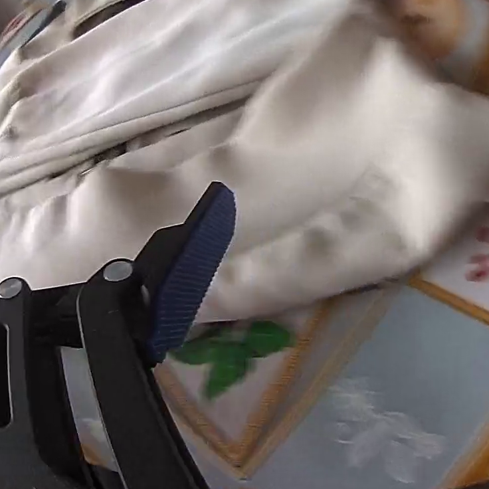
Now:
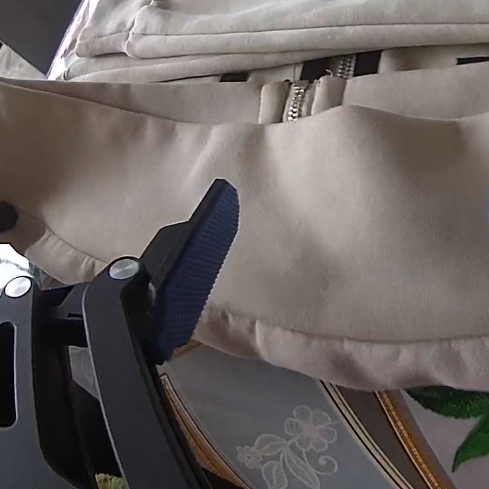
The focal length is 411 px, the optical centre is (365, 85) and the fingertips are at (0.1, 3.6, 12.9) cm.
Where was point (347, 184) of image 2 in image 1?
[105, 217]
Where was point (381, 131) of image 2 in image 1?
[120, 180]
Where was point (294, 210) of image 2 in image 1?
[77, 238]
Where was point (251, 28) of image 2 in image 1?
[57, 141]
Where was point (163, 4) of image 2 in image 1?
[11, 135]
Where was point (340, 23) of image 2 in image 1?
[102, 127]
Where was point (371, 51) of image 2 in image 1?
[124, 142]
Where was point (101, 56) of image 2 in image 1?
out of view
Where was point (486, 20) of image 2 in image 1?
[179, 103]
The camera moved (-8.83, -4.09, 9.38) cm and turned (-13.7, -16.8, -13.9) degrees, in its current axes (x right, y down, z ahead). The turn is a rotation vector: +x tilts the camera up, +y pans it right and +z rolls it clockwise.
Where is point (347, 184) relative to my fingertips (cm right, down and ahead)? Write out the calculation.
In image 1: (105, 217)
Lens distortion: too large to triangulate
Depth ≈ 14.3 cm
Right of the camera = (x - centre x) * depth / focal length = (347 - 365) * 14.3 / 411 = -0.6 cm
Down from the camera = (y - centre y) * depth / focal length = (184 - 85) * 14.3 / 411 = 3.4 cm
Offset = (right, down, depth) - fingertips = (-0.6, 3.4, 14.3) - (0.1, 3.6, 12.9) = (-0.7, -0.2, 1.4) cm
Would closing now pinch that exact spot? maybe
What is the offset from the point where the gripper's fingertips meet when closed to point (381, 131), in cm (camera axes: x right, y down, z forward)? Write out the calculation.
In image 1: (120, 180)
Lens distortion: too large to triangulate
Depth ≈ 15.3 cm
Right of the camera = (x - centre x) * depth / focal length = (381 - 365) * 15.3 / 411 = 0.6 cm
Down from the camera = (y - centre y) * depth / focal length = (131 - 85) * 15.3 / 411 = 1.7 cm
Offset = (right, down, depth) - fingertips = (0.6, 1.7, 15.3) - (0.1, 3.6, 12.9) = (0.5, -1.9, 2.4) cm
Would closing now pinch that exact spot? no
